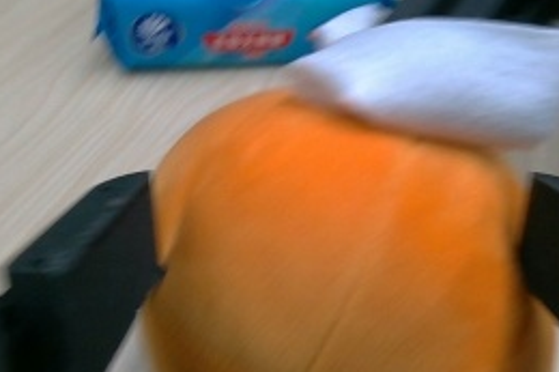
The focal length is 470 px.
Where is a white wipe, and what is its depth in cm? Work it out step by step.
Pixel: (463, 80)
Edge pixels: (423, 133), (437, 20)
Size in pixels = sqrt((437 - 423)**2 + (133 - 20)**2) = 114 px
True size ~ 2.6 cm
Depth = focal length * true size / size in pixels = 470 * 2.6 / 114 = 10.7 cm
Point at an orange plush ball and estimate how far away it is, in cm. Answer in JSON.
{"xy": [342, 310], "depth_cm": 9.3}
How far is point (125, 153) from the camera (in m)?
0.273
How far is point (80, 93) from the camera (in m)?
0.316
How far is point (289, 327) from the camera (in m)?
0.095
